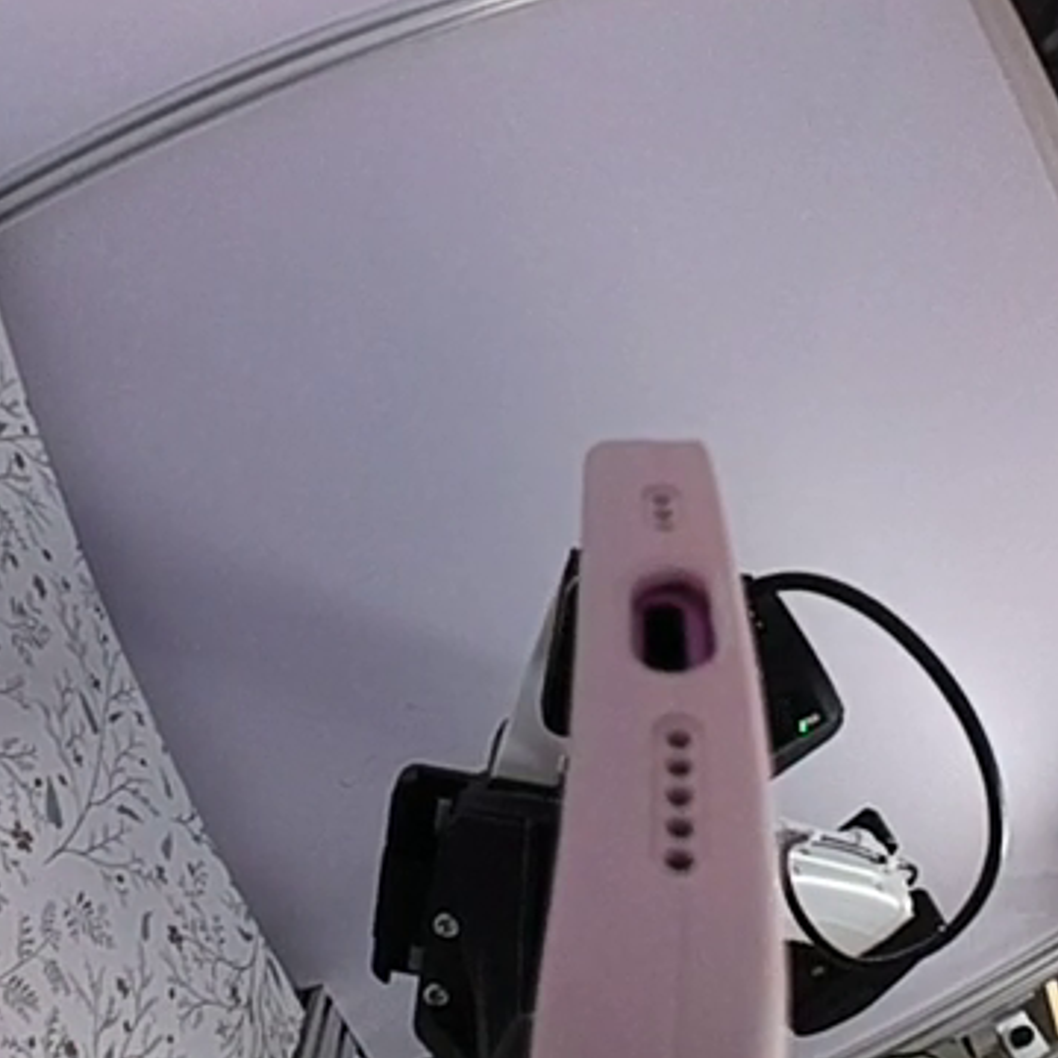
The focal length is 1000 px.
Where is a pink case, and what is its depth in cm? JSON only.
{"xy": [659, 1044], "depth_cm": 5.6}
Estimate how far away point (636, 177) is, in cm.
80.9
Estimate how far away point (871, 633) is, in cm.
85.6
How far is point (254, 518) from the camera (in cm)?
76.2
